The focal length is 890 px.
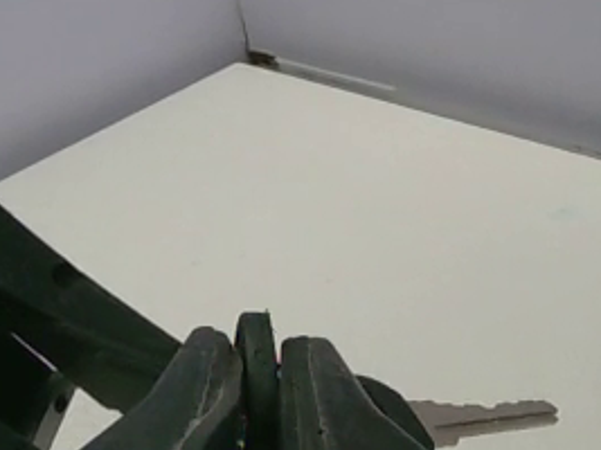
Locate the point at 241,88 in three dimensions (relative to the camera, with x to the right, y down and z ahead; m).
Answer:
(-0.059, -0.135, 0.887)

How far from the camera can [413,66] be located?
2.689ft

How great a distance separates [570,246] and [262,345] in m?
0.481

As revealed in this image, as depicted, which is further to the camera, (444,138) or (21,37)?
(21,37)

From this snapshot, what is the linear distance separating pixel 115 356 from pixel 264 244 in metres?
0.403

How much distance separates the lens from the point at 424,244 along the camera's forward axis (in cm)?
60.6

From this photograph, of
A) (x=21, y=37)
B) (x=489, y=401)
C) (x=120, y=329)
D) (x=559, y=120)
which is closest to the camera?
(x=120, y=329)

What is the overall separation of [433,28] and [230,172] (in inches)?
8.64

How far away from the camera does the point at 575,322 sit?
512 millimetres

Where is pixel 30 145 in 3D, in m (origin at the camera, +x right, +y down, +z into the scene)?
(-0.259, -0.076, 0.844)

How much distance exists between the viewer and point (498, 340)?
0.510m

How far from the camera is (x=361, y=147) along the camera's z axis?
73.8cm

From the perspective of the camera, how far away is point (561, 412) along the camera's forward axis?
0.455m

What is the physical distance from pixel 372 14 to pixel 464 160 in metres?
0.206

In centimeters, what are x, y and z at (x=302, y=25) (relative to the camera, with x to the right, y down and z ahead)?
(0.2, -20.1, 90.1)

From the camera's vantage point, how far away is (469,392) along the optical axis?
47.8 cm

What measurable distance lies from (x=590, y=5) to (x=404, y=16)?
18.5 centimetres

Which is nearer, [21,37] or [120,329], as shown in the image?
[120,329]

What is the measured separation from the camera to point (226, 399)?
0.365 ft

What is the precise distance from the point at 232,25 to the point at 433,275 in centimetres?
49.0

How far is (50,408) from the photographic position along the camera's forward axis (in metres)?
0.270

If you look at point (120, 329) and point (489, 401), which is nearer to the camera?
point (120, 329)

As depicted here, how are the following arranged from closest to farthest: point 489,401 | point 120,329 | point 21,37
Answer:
point 120,329 → point 489,401 → point 21,37
